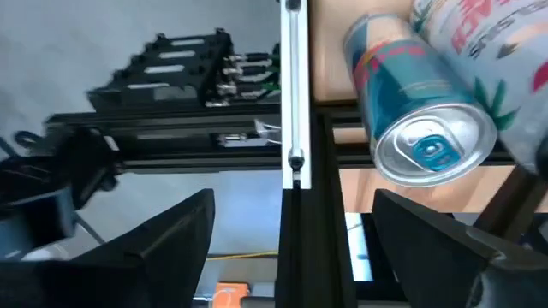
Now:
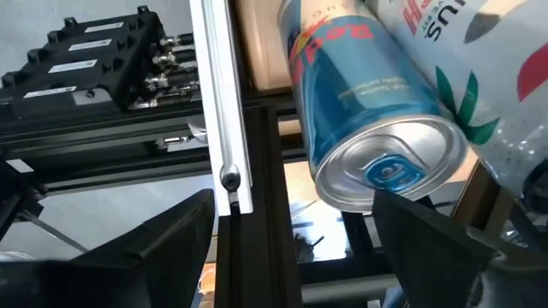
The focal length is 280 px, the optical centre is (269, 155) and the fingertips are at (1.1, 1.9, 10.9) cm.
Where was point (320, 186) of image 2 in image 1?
[378, 157]
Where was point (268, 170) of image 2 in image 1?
[324, 162]
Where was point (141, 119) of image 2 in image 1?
[217, 113]
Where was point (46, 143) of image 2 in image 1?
[138, 125]
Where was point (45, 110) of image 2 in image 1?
[143, 99]
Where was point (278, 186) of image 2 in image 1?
[334, 180]
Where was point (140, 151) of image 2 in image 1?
[205, 144]
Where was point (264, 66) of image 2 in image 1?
[324, 82]
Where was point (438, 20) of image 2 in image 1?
[478, 44]
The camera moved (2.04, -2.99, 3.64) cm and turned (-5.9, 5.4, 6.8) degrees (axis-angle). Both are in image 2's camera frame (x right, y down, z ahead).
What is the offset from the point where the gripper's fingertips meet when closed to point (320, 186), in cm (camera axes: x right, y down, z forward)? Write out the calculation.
In image 1: (378, 157)
Lens distortion: small
Corrected for the turn = (378, 157) rotated by (5.9, -5.4, -6.8) degrees = (347, 117)
Disparity in y = 117 - 186 = -69 px
Pixels from centre = 117 - 155 = -38 px
Depth = (focal length * move down - pixels from centre * move ahead) / disparity = (280 * (-2.99) - (-38) * 3.64) / (-69) = (-837.2 - (-138.32)) / (-69) = -698.88 / (-69) = 10.1 cm
Right of the camera = (x - centre x) * depth / focal length = (320 - 269) * 10.1 / 280 = 1.8 cm
Down from the camera = (y - centre y) * depth / focal length = (186 - 155) * 10.1 / 280 = 1.1 cm
From the fingertips = (right, down, depth) - fingertips = (1.8, 1.1, 10.1) - (1.1, 1.9, 10.9) = (0.7, -0.8, -0.8) cm
If I closed now, would that point be between the fingertips? yes
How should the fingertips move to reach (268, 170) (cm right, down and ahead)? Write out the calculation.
In image 1: (324, 162)
Lens distortion: small
Corrected for the turn = (324, 162) rotated by (5.9, -5.4, -6.8) degrees = (296, 128)
Disparity in y = 128 - 170 = -42 px
Pixels from centre = 128 - 155 = -27 px
Depth = (focal length * move down - pixels from centre * move ahead) / disparity = (280 * (-2.99) - (-27) * 3.64) / (-42) = (-837.2 - (-98.28)) / (-42) = -738.92 / (-42) = 17.6 cm
Right of the camera = (x - centre x) * depth / focal length = (268 - 269) * 17.6 / 280 = -0.1 cm
Down from the camera = (y - centre y) * depth / focal length = (170 - 155) * 17.6 / 280 = 0.9 cm
From the fingertips = (right, down, depth) - fingertips = (-0.1, 0.9, 17.6) - (1.1, 1.9, 10.9) = (-1.2, -1.0, 6.7) cm
If I closed now, would that point be between the fingertips? no
